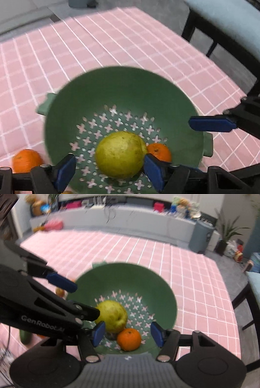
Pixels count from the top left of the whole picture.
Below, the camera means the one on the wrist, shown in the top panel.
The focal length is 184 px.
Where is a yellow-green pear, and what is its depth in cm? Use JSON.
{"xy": [120, 155], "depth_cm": 21.0}
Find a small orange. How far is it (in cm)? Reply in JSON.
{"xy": [159, 151], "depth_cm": 24.0}
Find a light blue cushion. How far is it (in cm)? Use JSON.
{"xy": [241, 31], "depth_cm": 42.0}
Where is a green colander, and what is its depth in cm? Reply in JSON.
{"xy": [123, 87], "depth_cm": 29.1}
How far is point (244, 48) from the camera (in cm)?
45.2
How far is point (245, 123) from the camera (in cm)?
13.3
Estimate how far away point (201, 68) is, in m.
0.407
